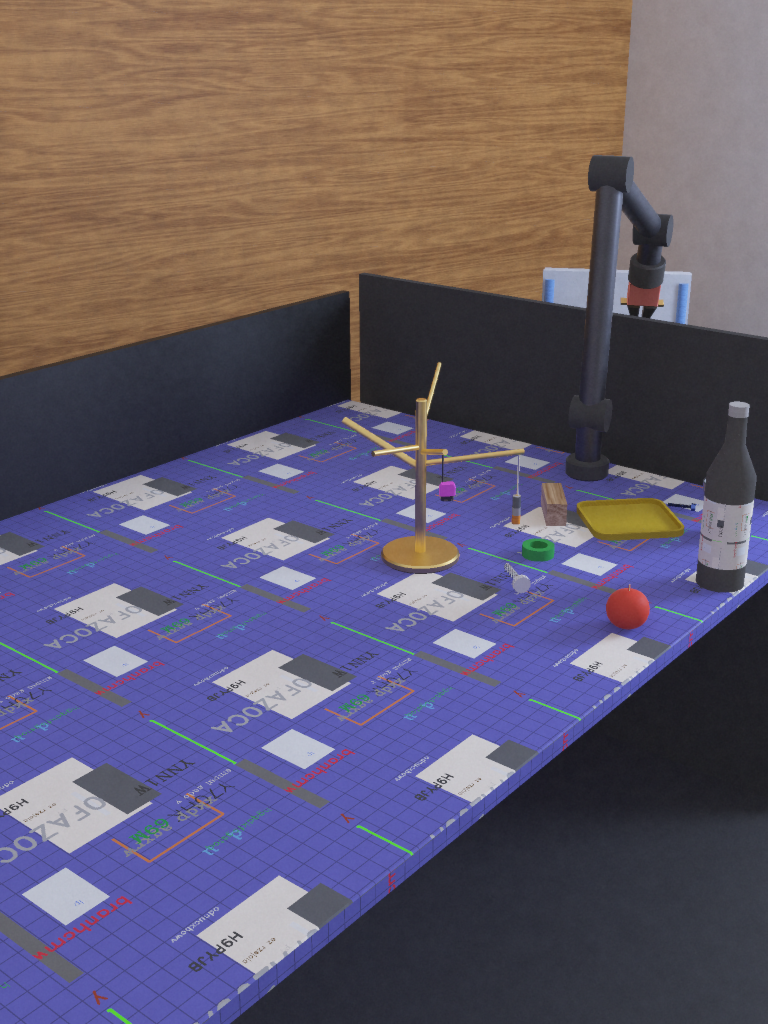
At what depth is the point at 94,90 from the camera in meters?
3.798

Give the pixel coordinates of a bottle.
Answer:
[727, 509]

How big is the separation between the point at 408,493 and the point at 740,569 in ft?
2.216

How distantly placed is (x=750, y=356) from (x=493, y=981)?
1.231 meters

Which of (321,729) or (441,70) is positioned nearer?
(321,729)

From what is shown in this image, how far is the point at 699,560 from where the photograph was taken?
1964mm

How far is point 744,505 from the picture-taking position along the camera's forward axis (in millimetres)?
1896

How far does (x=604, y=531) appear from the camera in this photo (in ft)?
7.128

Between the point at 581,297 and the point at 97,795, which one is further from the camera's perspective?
the point at 581,297

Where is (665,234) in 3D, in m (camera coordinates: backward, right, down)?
(-2.492, 0.573, -0.565)

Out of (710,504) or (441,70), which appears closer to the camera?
(710,504)

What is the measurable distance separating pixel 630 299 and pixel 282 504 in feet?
2.963

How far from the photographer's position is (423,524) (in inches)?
80.51

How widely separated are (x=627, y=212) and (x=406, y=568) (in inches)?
34.83

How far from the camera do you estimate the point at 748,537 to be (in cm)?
193.1

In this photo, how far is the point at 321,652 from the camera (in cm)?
177.2

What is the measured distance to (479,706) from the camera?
163.3 cm

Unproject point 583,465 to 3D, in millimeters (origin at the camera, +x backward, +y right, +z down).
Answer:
(-2400, 391, -91)
